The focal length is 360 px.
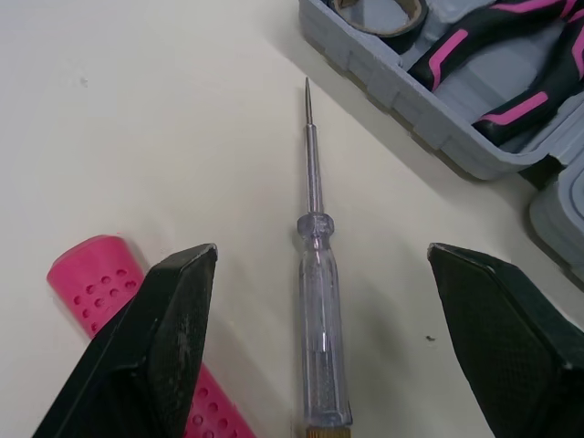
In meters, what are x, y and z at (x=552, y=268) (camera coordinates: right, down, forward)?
(0.090, 0.017, 0.124)

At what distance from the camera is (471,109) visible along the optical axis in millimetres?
138

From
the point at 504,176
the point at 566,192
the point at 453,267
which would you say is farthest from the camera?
the point at 504,176

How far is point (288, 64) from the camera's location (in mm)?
148

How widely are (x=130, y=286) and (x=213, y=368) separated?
0.115ft

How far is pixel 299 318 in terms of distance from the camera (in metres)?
0.115

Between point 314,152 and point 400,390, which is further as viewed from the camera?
point 314,152

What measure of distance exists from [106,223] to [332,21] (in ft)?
0.354

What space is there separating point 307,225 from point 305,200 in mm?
15

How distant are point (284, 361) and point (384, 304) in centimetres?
3.7

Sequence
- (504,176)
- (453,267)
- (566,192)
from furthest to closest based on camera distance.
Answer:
1. (504,176)
2. (566,192)
3. (453,267)

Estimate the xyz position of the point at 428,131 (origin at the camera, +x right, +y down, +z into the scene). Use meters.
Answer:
(0.049, -0.032, 0.131)

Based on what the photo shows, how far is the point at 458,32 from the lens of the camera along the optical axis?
139 millimetres

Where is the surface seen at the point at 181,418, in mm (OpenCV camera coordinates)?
(-22, 39, 71)

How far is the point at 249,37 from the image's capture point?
0.151 metres

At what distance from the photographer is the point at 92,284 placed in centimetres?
10.3

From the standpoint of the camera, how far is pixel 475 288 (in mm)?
77

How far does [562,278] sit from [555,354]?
0.273ft

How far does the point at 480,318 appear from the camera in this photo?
7.5 cm

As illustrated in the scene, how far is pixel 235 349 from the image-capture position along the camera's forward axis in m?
0.111

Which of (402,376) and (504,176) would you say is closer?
(402,376)

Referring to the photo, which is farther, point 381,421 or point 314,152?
point 314,152
